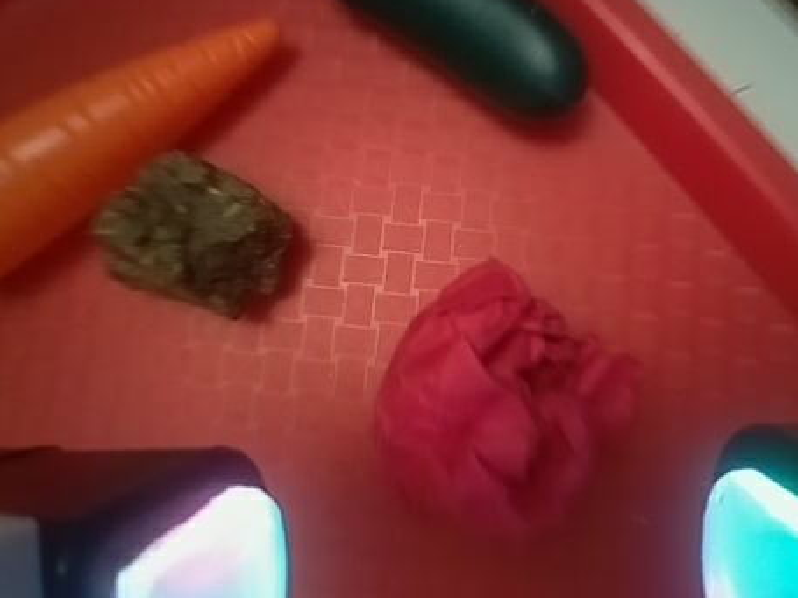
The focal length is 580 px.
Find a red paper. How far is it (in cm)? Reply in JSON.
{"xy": [497, 405], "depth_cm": 9.2}
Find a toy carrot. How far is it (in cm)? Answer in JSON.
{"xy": [44, 165], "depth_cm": 12.0}
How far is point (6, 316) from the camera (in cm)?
13.3
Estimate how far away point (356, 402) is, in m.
0.132
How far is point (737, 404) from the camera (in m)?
0.133
